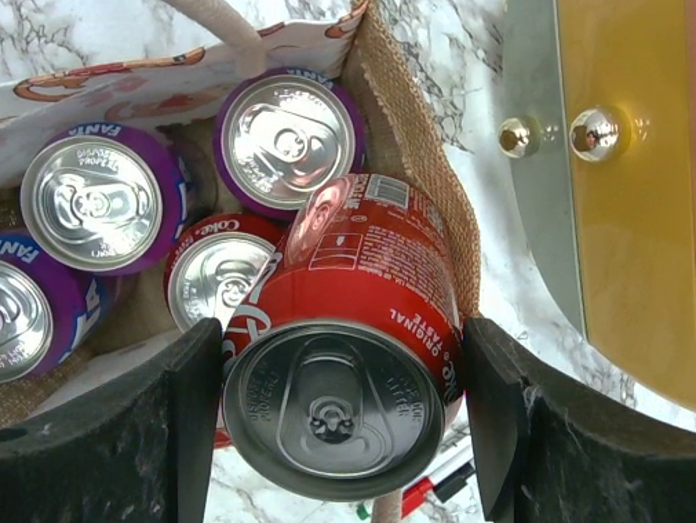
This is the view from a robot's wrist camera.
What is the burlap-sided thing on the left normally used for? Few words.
carrying items

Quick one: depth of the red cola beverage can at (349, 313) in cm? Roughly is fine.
Approx. 12 cm.

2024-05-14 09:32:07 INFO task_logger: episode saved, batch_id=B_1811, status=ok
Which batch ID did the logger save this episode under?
The episode was saved under batch ID B_1811.

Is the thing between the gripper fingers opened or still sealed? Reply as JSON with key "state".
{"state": "sealed"}

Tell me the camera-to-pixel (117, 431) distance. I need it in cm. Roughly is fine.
Approx. 8 cm.

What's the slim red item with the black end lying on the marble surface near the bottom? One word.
Marker

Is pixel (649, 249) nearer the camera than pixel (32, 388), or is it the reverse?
Pixel (649, 249).

